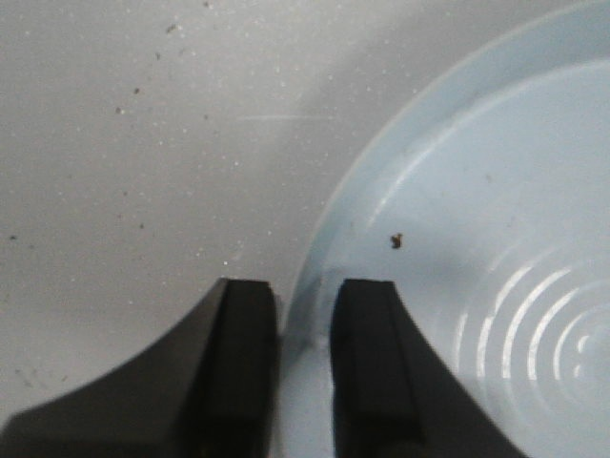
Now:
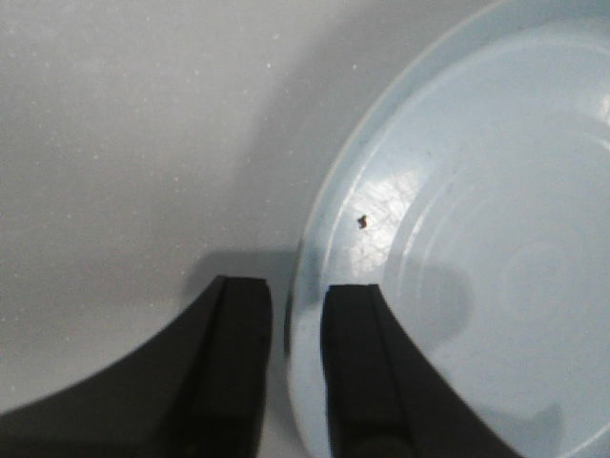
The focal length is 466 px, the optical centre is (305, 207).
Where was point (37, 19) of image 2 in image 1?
out of view
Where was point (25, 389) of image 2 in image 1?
out of view
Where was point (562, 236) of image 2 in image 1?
out of view
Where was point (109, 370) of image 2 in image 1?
on the gripper
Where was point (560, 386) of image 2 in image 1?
out of view
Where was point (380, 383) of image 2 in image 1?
on the gripper
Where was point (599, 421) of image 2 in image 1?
out of view
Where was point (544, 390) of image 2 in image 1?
out of view
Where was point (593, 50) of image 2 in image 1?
out of view
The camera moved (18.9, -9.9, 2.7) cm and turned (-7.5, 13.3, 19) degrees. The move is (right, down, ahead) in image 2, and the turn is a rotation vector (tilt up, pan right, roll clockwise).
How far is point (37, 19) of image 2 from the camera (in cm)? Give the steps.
Match in image 1: out of view, so can't triangulate
Estimated depth ≈ 10.7 cm
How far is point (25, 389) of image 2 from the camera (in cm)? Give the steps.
Match in image 1: out of view, so can't triangulate
Estimated depth ≈ 12.3 cm
